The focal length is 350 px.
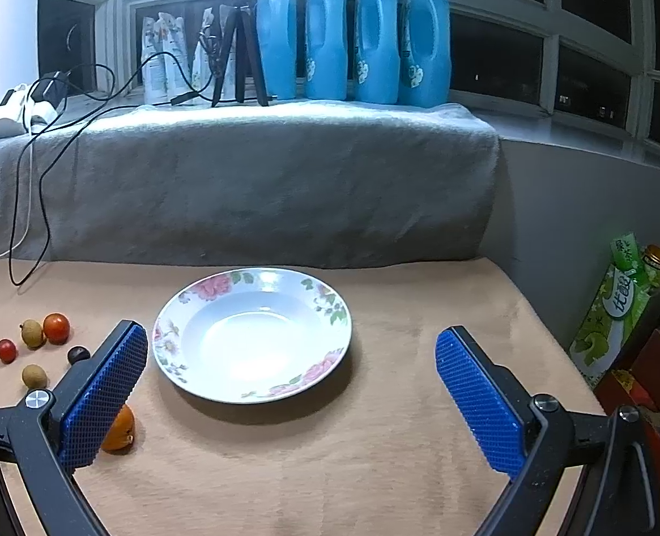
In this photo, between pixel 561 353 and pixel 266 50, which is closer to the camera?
pixel 561 353

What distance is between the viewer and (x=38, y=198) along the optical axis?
0.346m

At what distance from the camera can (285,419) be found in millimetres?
254

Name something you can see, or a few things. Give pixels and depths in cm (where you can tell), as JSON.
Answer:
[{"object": "green packet", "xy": [627, 306]}, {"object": "floral plate", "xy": [251, 341], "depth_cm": 31.9}, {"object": "tripod", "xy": [243, 11], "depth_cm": 38.8}, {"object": "mandarin", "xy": [118, 428]}]

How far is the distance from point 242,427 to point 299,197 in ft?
0.833

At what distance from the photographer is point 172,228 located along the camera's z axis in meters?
0.394

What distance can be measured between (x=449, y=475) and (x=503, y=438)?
18.2 centimetres

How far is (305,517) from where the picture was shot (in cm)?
18.5

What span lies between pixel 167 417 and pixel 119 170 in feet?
0.933

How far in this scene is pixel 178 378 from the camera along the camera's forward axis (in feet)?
0.806

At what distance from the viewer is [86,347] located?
0.935 feet

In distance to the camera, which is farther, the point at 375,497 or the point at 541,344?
the point at 541,344

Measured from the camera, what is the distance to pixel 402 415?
0.260 m

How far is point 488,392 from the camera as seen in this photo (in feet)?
0.269

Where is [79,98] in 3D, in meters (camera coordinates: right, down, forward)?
(-0.745, -0.492, 0.750)

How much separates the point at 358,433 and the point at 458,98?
3.746 ft

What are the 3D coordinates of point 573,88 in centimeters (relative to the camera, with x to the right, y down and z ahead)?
(107.6, -70.5, 107.1)

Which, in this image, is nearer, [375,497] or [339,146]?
[375,497]
